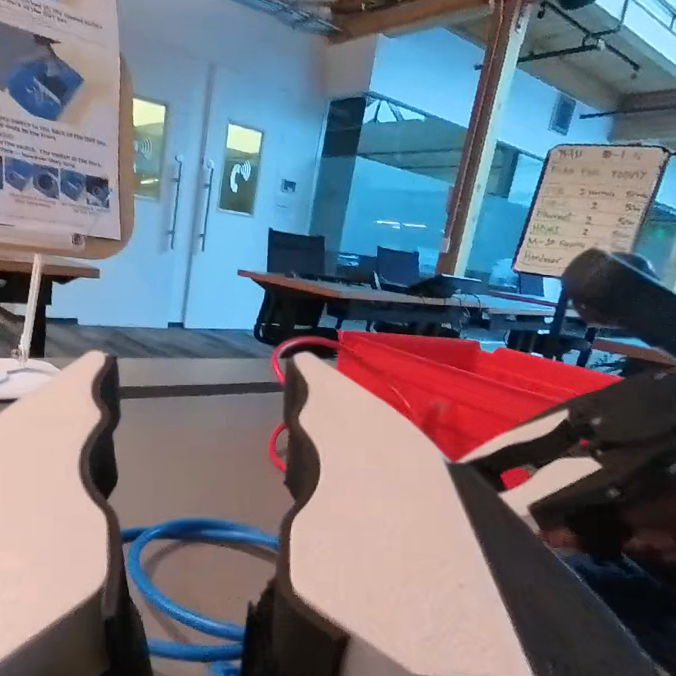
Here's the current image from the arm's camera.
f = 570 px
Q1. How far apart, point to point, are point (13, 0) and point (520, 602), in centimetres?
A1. My estimate is 67.6 centimetres.

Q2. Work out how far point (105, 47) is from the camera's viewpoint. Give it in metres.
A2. Around 0.602 metres.

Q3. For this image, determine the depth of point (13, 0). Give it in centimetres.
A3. Around 53.1 centimetres.

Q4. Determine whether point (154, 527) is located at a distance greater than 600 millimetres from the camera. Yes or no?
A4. No

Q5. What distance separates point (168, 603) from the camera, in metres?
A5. About 0.233 metres from the camera.

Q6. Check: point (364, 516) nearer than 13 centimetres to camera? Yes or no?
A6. Yes

